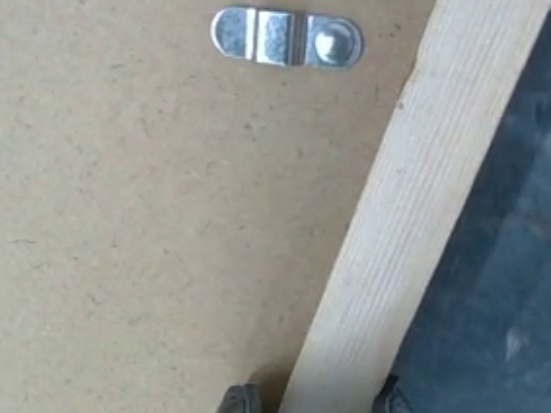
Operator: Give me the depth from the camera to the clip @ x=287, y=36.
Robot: In camera coordinates, the clip @ x=287, y=36 has a depth of 5.3 inches.
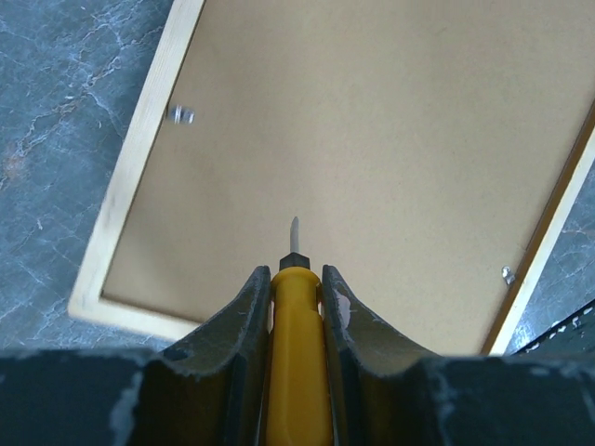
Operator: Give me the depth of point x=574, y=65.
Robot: In camera coordinates, point x=574, y=65 has a depth of 12.5 inches.
